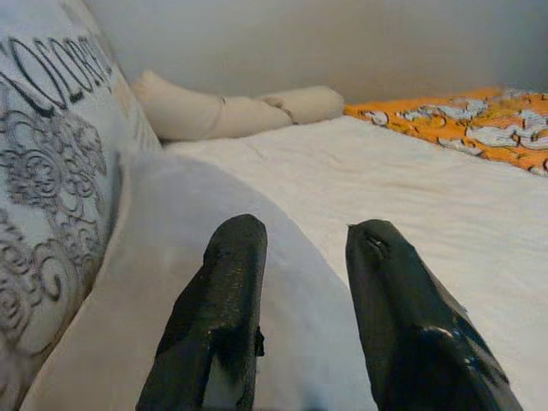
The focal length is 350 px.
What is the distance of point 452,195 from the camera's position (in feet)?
2.250

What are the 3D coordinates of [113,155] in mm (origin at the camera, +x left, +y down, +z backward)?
(145, -45, -307)

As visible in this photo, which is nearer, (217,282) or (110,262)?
(217,282)

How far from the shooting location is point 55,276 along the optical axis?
159 mm

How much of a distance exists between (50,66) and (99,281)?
0.551ft

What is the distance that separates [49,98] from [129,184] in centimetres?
9.6

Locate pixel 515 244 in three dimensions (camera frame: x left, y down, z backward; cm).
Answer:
(-36.0, 5.8, -53.0)

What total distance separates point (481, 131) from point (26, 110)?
111.6 cm

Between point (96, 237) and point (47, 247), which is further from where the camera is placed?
point (96, 237)

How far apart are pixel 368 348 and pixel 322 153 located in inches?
33.67

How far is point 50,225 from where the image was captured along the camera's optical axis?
16.8cm

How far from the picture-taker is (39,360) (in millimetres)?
146

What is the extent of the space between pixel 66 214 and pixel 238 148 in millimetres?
794

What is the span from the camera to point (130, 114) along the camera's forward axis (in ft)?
1.641

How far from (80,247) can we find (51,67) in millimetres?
158

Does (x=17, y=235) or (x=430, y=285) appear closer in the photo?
(x=430, y=285)

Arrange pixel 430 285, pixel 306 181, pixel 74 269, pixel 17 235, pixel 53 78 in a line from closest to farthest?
pixel 430 285 → pixel 17 235 → pixel 74 269 → pixel 53 78 → pixel 306 181

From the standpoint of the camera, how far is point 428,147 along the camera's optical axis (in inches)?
36.37

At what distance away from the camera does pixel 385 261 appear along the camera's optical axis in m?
0.076

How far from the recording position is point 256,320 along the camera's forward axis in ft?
0.227

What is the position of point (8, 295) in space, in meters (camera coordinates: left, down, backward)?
(0.100, 0.033, -0.129)

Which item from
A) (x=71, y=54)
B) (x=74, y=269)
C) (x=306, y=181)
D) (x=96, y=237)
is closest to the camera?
(x=74, y=269)

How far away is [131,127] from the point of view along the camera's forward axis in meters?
0.450
